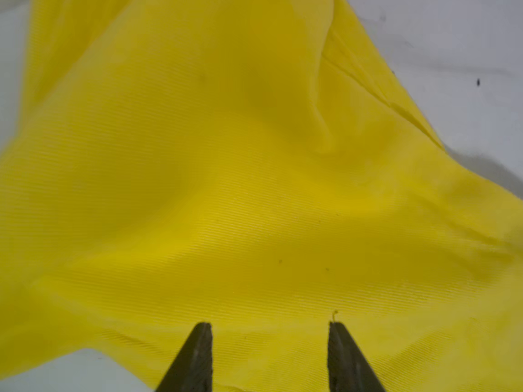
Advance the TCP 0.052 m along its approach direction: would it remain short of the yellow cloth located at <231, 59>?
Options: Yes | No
Yes
